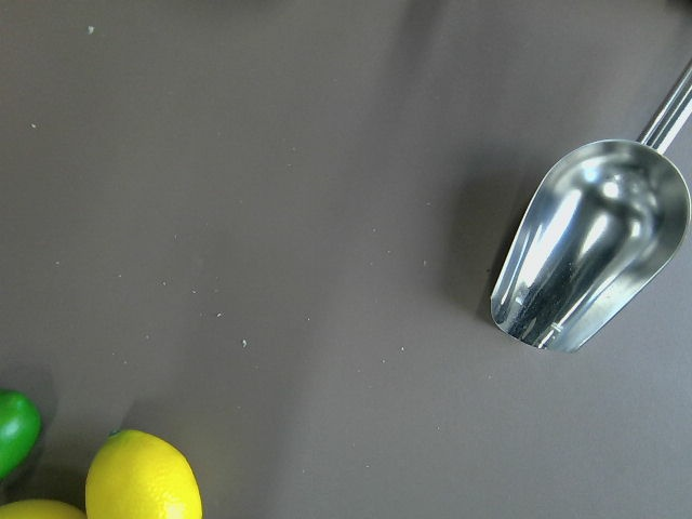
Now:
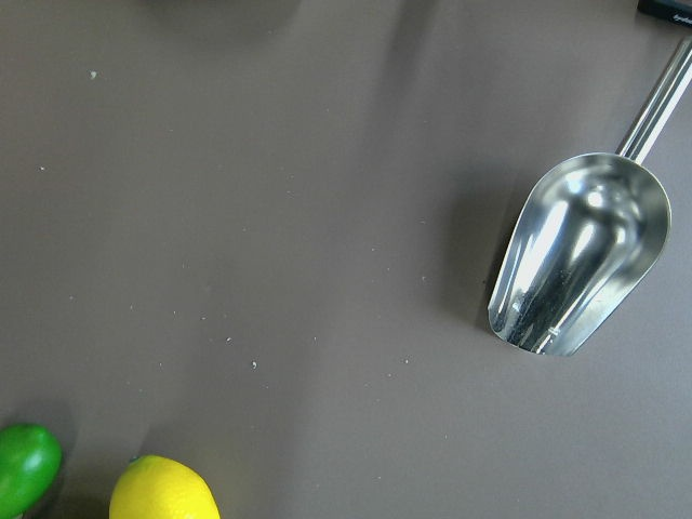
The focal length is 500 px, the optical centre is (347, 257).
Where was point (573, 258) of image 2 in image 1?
[583, 251]
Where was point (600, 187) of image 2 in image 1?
[617, 177]
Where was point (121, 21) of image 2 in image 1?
out of view
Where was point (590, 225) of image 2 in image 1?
[604, 217]
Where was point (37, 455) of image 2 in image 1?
[14, 423]
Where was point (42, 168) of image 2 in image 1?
[34, 125]
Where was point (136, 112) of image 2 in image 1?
[134, 73]
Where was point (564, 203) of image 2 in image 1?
[578, 192]
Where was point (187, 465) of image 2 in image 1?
[170, 442]
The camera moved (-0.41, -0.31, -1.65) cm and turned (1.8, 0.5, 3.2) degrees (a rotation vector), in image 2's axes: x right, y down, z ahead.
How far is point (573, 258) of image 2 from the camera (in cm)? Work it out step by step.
Same point in image 1: (583, 251)
Lens distortion: small
Corrected for the turn = (583, 251) rotated by (-1.8, -0.5, -3.2) degrees = (577, 254)
Shift in x = 577 − 573 = 4 px, too small to triangulate
Estimated depth ≈ 36.1 cm
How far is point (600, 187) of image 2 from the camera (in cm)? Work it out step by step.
Same point in image 1: (617, 177)
Lens distortion: small
Corrected for the turn = (617, 177) rotated by (-1.8, -0.5, -3.2) degrees = (606, 179)
Shift in y = 179 − 187 = -8 px, too small to triangulate
Estimated depth ≈ 35.4 cm
